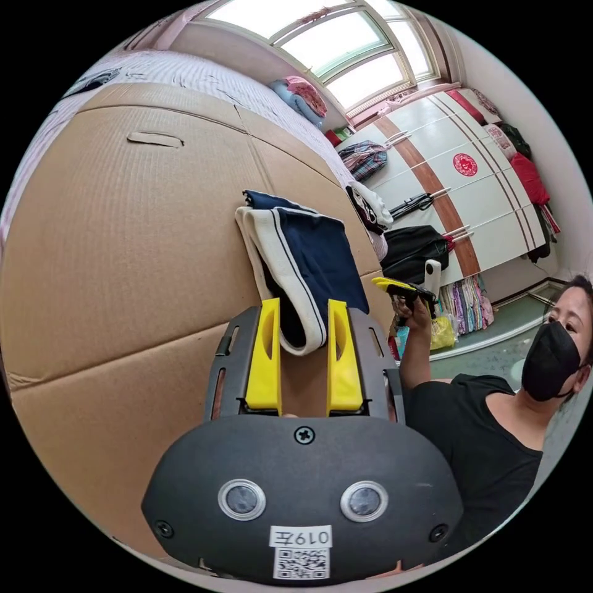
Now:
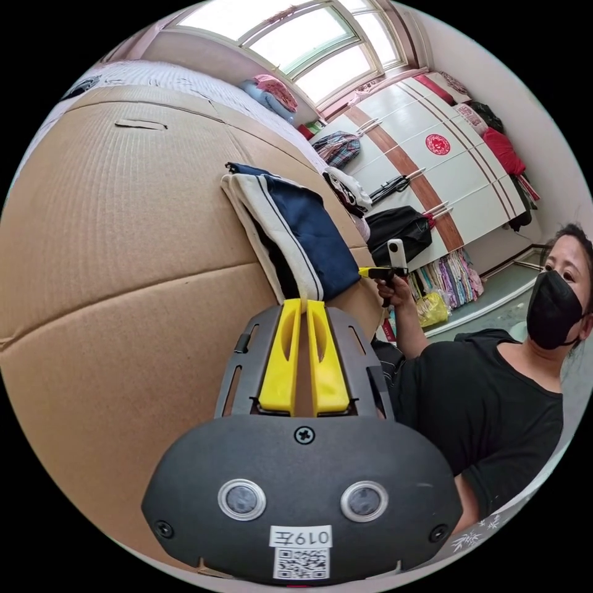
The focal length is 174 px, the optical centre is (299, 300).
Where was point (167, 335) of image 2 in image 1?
[183, 386]
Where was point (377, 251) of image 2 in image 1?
[391, 268]
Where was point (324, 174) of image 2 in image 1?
[347, 188]
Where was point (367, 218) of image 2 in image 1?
[386, 234]
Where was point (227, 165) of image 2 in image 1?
[244, 193]
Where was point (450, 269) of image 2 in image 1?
[463, 294]
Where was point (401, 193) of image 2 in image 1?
[424, 212]
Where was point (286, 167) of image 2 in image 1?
[307, 186]
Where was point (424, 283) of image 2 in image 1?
[435, 306]
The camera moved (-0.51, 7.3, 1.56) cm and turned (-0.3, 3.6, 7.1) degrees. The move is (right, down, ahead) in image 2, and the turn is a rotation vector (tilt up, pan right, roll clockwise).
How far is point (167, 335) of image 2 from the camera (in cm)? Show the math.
Same point in image 1: (183, 386)
Lens distortion: too large to triangulate
Estimated depth ≈ 11.9 cm
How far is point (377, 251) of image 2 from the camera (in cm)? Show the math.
Same point in image 1: (391, 268)
Lens distortion: too large to triangulate
Estimated depth ≈ 199.7 cm
